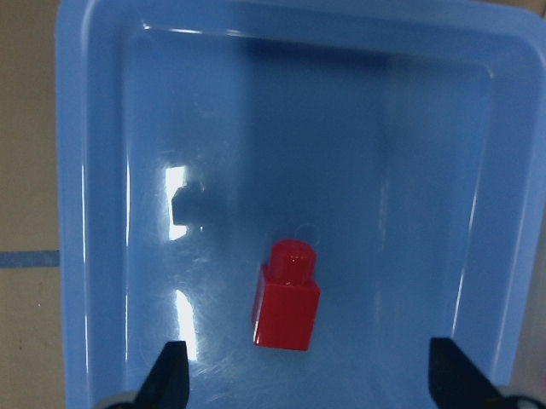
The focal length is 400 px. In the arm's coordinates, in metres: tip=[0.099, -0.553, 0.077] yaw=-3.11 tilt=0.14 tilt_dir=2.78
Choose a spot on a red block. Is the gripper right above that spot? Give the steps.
Red block: pixel (288, 293)
Spot straight below the gripper: (285, 293)
Offset right in the picture ≈ 0.002 m
Offset up in the picture ≈ 0.000 m
Picture right, in the arm's axes = (cos(yaw), sin(yaw)) = (cos(-3.11), sin(-3.11)) = (-1.000, -0.032)
Picture up, in the arm's axes = (-sin(yaw), cos(yaw)) = (0.032, -1.000)
Move = offset right × picture right + offset up × picture up = 0.002 × (-1.000, -0.032) + 0.000 × (0.032, -1.000) = (-0.002, 0.000) m
Target = tip + move = (0.099, -0.553) + (-0.002, 0.000) = (0.097, -0.553) m
Distance to move = √((-0.002)² + 0.000²) = 0.002 m
Lined up (within 0.02 m)? 0.002 < 0.02, so yes
